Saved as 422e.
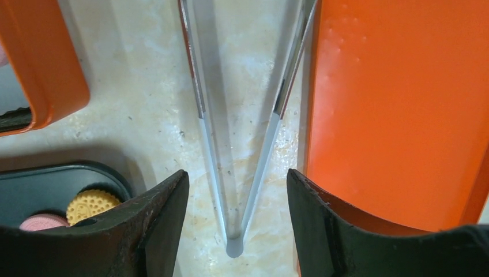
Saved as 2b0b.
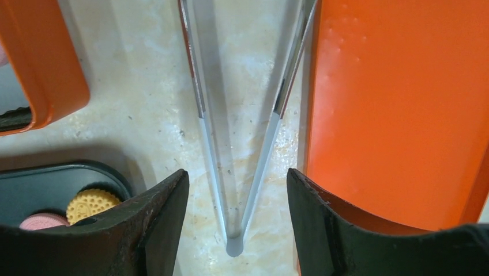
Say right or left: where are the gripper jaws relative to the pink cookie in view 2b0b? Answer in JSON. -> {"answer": "right"}
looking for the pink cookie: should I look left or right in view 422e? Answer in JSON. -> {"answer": "left"}
